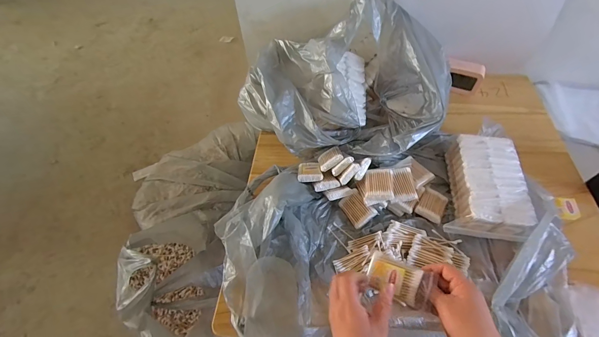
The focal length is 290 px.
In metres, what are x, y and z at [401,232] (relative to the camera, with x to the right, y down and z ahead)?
(0.204, 0.129, 0.581)

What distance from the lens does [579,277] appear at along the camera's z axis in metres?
0.553

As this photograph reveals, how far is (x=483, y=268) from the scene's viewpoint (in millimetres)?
559

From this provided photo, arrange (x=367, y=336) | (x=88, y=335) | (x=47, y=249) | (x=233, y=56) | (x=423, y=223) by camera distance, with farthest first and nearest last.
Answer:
(x=233, y=56), (x=47, y=249), (x=88, y=335), (x=423, y=223), (x=367, y=336)

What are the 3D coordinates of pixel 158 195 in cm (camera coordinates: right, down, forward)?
(-56.2, 10.6, 115.7)

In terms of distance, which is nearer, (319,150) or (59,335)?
(319,150)

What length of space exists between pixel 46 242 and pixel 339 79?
1278mm

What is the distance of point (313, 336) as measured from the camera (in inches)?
19.70

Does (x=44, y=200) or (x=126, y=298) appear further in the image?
(x=44, y=200)

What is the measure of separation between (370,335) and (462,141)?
1.545ft

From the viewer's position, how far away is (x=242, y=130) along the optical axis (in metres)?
1.265

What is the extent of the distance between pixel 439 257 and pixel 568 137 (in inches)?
23.46

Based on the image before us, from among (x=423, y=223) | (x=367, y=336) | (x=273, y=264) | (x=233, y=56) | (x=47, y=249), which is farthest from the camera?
(x=233, y=56)

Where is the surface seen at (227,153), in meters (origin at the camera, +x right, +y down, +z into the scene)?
(-0.301, -0.063, 1.215)

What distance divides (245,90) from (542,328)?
30.13 inches

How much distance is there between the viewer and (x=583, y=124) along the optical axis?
83.4cm

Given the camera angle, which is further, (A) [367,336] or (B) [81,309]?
(B) [81,309]

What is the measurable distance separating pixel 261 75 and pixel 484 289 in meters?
0.646

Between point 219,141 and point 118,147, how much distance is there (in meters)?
0.585

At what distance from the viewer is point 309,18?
807 mm

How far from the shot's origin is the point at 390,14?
705 millimetres

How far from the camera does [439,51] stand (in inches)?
26.97

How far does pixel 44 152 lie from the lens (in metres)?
1.428
